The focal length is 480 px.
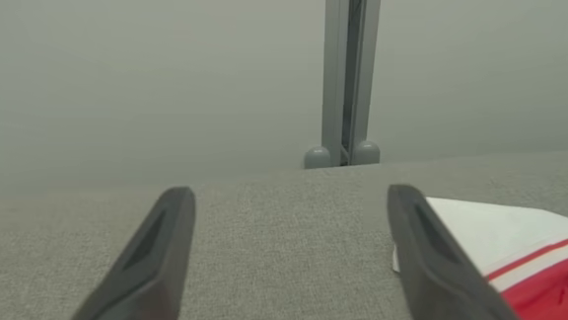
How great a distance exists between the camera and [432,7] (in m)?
0.65

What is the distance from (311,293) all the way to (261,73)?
0.43 meters

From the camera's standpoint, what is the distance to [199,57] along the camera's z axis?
2.102 ft

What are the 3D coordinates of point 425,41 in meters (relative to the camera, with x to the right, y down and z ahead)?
(0.197, -0.163, 0.667)

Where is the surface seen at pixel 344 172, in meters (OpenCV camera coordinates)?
(0.054, 0.011, 0.427)

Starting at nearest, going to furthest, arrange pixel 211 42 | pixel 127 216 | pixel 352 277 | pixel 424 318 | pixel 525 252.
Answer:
pixel 424 318
pixel 525 252
pixel 352 277
pixel 127 216
pixel 211 42

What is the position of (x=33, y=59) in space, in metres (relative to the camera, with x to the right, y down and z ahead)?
(-0.315, -0.126, 0.621)

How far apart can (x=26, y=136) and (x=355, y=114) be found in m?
0.46

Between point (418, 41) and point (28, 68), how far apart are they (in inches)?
20.27

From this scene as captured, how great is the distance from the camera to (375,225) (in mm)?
341

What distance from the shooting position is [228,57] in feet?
2.11

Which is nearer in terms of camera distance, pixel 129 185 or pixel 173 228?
pixel 173 228

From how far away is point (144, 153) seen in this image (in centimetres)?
70.0

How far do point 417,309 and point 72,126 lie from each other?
66.5 centimetres

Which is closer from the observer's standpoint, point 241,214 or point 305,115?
point 241,214

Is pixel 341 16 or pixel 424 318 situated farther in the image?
pixel 341 16

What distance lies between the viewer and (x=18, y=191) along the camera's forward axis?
0.71 m

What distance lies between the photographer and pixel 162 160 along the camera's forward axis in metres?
0.71

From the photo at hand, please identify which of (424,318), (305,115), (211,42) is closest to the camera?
(424,318)

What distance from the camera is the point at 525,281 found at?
23.9 cm

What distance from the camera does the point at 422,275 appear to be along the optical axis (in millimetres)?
83

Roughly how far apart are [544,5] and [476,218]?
51.3 cm

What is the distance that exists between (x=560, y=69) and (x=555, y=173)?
370 millimetres
